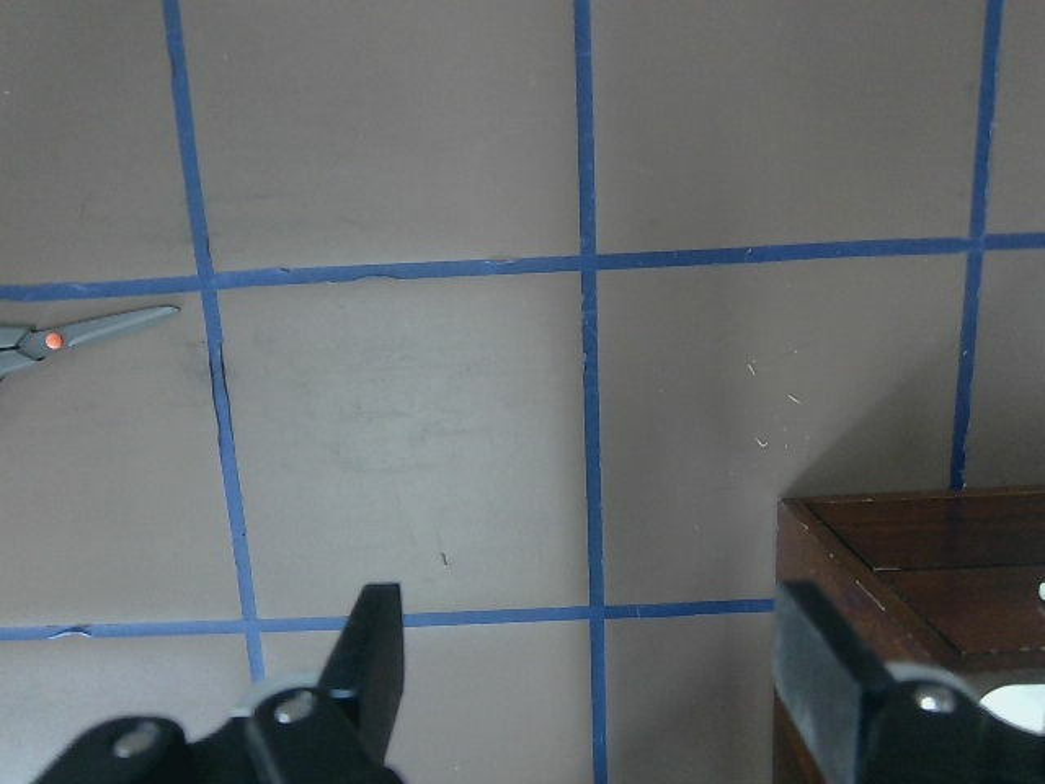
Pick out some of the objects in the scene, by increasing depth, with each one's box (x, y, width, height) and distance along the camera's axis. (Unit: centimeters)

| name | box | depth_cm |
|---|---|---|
| brown wooden box | [774, 488, 271, 296] | 39.4 |
| gray scissors | [0, 305, 180, 74] | 48.9 |

